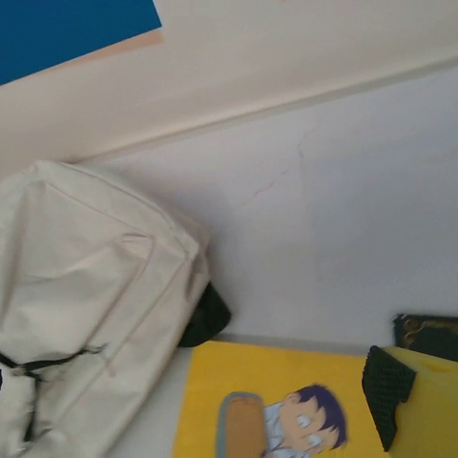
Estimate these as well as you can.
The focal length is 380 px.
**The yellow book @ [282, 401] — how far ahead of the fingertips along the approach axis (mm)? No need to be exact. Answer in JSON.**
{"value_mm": 103}

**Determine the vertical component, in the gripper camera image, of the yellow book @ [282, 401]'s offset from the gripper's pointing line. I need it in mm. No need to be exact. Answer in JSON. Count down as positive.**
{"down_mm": 142}

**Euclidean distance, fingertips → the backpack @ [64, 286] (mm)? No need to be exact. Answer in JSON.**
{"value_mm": 269}

